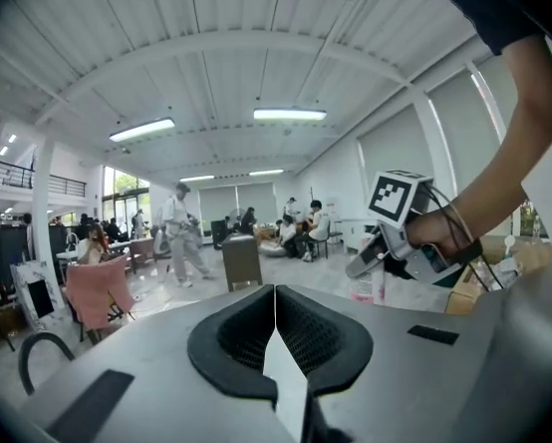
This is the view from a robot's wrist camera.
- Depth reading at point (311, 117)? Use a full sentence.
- Seen from the camera, point (311, 117) lies at a depth of 2.12m.
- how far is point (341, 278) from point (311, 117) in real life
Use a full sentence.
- A string stretched from point (311, 117) to point (341, 278) would measure 2.58m.
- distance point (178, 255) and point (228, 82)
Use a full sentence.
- The 3D distance between point (178, 255) and point (228, 82) comes to 2.78m.
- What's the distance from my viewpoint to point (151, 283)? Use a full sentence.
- Looking through the camera, point (151, 283) is about 2.29m away.
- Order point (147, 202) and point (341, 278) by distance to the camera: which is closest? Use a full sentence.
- From the camera's viewpoint, the closer of point (147, 202) and point (341, 278) is point (341, 278).
